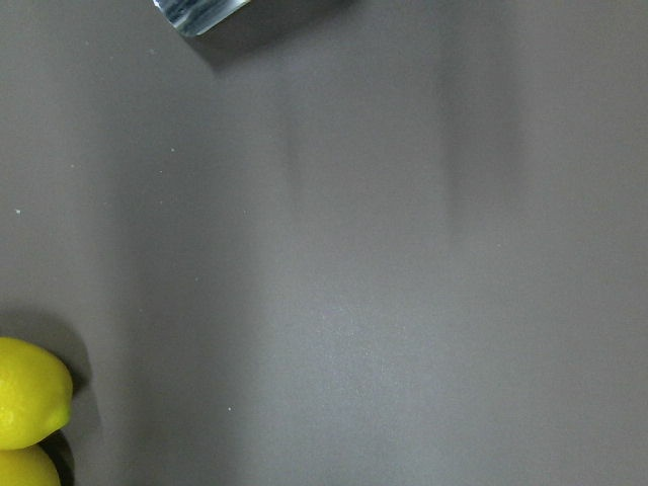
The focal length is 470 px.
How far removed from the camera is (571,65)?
282mm

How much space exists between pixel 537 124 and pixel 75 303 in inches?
12.99

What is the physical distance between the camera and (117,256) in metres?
0.322

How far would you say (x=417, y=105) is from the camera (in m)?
0.292

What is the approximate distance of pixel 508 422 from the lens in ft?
1.034

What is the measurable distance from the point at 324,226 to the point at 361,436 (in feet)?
0.489

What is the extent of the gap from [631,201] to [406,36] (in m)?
0.173

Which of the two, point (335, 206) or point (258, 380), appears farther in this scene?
point (258, 380)

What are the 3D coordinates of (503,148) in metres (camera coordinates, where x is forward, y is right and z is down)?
(0.291, 0.111, -0.058)

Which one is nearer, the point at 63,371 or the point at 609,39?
the point at 609,39

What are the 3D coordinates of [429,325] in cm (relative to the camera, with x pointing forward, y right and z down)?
(31.1, 6.9, 5.6)

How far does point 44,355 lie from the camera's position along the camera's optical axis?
1.009ft

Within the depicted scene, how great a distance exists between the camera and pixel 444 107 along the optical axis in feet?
0.954

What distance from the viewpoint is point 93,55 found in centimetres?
30.5

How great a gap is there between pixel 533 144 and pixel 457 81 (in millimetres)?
61

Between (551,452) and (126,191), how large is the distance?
33.6cm

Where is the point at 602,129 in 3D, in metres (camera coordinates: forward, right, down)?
(0.285, 0.169, -0.069)

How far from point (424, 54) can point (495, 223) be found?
0.375 feet

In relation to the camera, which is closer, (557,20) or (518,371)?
(557,20)

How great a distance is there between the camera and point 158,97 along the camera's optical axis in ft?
1.000

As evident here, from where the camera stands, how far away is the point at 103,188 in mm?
316
